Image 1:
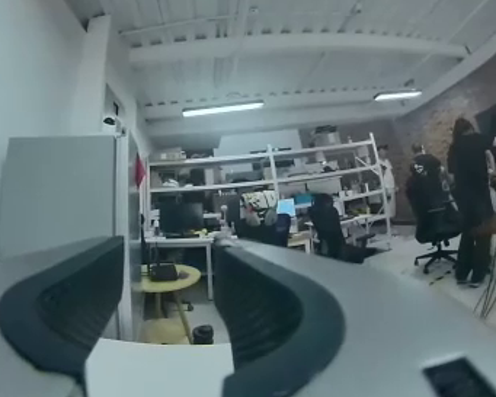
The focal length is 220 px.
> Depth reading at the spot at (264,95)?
About 3.74 m
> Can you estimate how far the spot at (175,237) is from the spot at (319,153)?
About 2.71 m
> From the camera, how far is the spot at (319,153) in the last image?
About 3.91 m
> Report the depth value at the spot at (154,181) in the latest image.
About 3.39 m
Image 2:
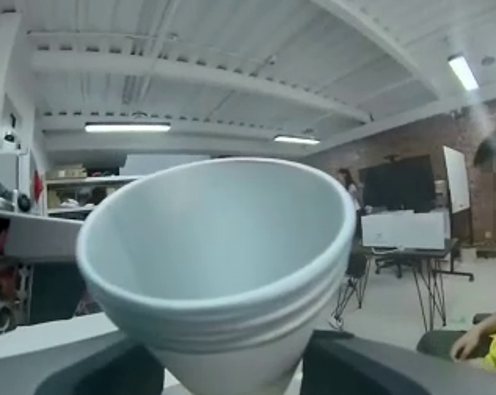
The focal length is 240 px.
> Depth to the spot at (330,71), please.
About 3.03 m
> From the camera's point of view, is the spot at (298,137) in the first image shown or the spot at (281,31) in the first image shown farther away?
The spot at (298,137) in the first image shown
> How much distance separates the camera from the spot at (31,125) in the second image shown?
About 1.84 m
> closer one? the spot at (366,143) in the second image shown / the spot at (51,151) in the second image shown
The spot at (51,151) in the second image shown
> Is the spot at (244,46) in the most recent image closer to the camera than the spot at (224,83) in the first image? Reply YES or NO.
YES
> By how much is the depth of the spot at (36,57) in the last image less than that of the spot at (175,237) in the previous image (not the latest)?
1.40 m
